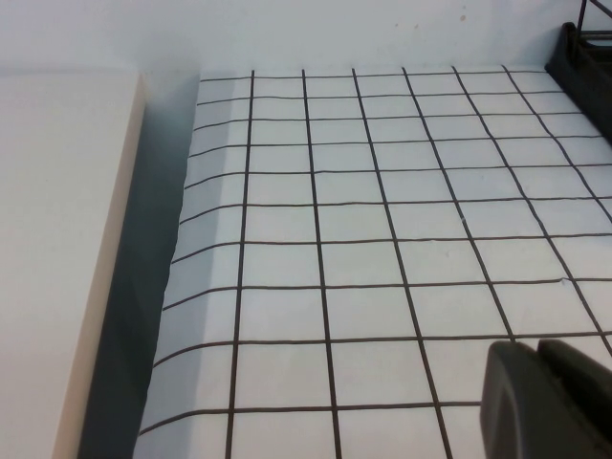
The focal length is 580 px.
point column 485, row 66/the table @ column 382, row 191 farther from lens ... point column 485, row 66
range to point column 367, row 120 ... 22.2 inches
proximity winner point column 565, row 282 vs point column 81, row 76 ... point column 565, row 282
point column 289, row 339 depth estimate ... 14.3 inches
point column 382, row 109 observed depth ... 23.0 inches
